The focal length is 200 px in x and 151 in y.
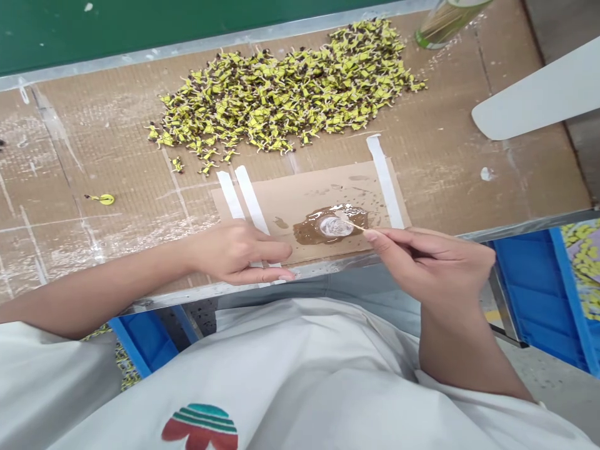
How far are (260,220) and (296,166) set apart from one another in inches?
4.19

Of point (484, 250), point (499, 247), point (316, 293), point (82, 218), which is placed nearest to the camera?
point (484, 250)

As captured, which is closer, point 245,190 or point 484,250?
point 484,250

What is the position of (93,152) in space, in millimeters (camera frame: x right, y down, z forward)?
(-264, -124, 205)

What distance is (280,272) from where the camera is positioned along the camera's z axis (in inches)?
7.43

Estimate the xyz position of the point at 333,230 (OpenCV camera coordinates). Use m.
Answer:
(0.037, 0.008, 0.238)

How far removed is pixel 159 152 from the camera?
0.224 metres

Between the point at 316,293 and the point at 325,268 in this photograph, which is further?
the point at 316,293

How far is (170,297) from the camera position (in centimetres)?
23.8

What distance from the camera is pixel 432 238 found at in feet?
0.654

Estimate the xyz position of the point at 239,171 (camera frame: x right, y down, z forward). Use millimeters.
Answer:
(-81, -93, 247)

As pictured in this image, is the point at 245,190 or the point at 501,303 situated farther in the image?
the point at 501,303

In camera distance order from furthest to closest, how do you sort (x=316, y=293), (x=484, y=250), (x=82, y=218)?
(x=316, y=293), (x=82, y=218), (x=484, y=250)

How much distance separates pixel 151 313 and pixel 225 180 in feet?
1.652

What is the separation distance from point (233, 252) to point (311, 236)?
0.117m

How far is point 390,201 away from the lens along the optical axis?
0.936 feet

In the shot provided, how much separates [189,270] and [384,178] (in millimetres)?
286

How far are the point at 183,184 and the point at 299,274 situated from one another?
223 mm

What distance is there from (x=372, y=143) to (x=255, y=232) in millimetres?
221

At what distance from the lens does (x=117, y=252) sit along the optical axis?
0.221m

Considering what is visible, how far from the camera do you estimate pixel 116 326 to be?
0.313 m

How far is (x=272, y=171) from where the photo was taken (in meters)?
0.256

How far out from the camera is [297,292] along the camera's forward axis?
397 mm
